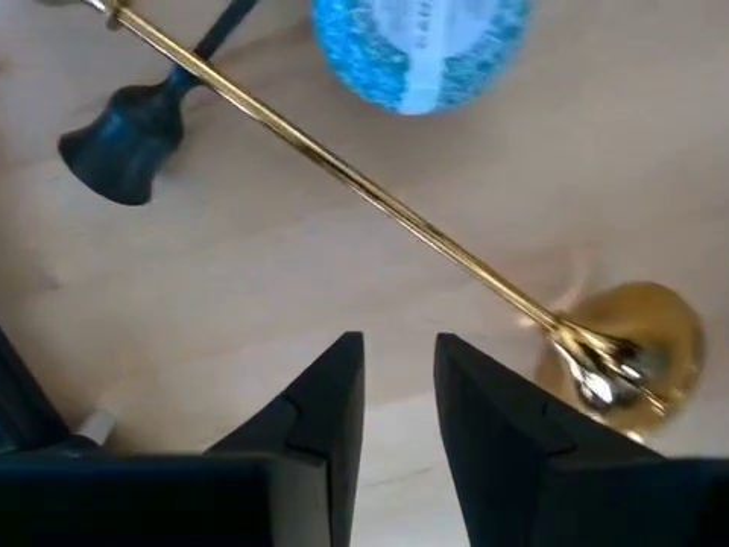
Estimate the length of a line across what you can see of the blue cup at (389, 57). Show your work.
True size: about 4.8 cm
Endpoints: (325, 57), (506, 57)
Size in pixels = 506 - 325 = 181 px
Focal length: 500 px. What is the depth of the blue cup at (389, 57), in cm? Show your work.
Distance = focal length * true size / size in pixels = 500 * 4.8 / 181 = 13.3 cm
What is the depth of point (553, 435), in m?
0.06
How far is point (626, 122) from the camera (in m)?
0.18
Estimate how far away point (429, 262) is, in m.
0.19
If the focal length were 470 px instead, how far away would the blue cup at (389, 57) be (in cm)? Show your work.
Distance = focal length * true size / size in pixels = 470 * 4.8 / 181 = 12.5 cm
